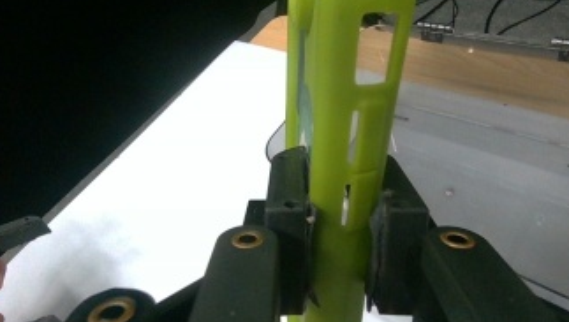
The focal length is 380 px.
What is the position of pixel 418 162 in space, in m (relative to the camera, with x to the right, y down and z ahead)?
(0.127, 0.002, 0.359)

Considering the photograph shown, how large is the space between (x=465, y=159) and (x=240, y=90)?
301mm

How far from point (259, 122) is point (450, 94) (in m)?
0.22

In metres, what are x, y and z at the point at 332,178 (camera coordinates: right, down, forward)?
(0.010, 0.004, 0.078)

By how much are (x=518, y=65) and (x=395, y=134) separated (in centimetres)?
15.9

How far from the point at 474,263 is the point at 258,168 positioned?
1.205 ft

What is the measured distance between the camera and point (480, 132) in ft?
1.17

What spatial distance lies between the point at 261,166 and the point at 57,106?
653 millimetres

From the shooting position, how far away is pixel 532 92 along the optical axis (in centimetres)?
37.6

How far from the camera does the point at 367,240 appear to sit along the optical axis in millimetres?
84

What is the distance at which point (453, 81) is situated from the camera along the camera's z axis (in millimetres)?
425

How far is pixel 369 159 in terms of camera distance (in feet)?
0.25

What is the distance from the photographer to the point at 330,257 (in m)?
0.09

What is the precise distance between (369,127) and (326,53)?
0.054 feet

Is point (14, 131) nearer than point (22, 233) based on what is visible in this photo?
No

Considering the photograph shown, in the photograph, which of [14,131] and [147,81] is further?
[147,81]

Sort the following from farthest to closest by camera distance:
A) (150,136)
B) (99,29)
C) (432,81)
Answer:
(99,29), (150,136), (432,81)

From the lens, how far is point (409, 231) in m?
0.07

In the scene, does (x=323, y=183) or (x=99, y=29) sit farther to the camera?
(x=99, y=29)

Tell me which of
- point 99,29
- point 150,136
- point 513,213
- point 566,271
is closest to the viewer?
point 566,271

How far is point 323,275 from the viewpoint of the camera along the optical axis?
0.288ft

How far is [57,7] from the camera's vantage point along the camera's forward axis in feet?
2.66

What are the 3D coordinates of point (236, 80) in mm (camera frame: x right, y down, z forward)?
(-66, -114, 538)
